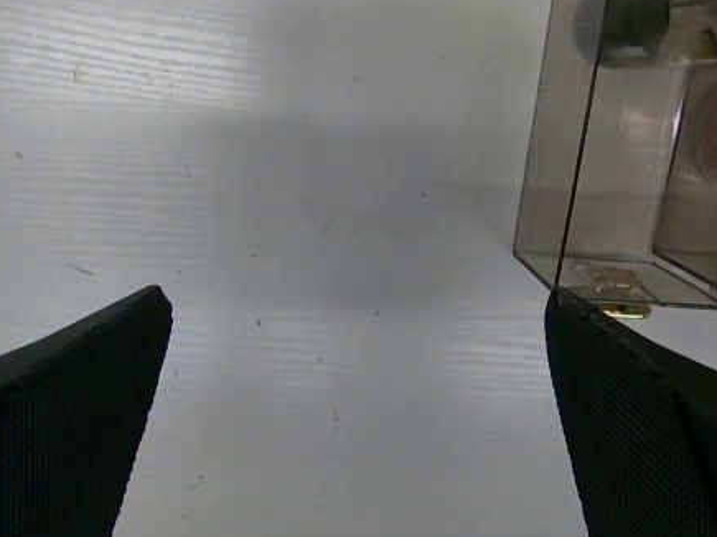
The range from the camera to point (185, 490) is 35cm.
The actual distance between point (70, 12) and point (615, 501) is close to 28cm.
Measured from the camera, the farther of point (515, 494) and point (417, 210) is point (515, 494).
Between point (515, 353) and point (615, 501), the greater distance from the camera belongs to point (515, 353).
How much farther point (440, 170) is than point (70, 12) from the camera: 4cm.
The estimated distance from point (417, 210) to point (515, 494) is 18cm.
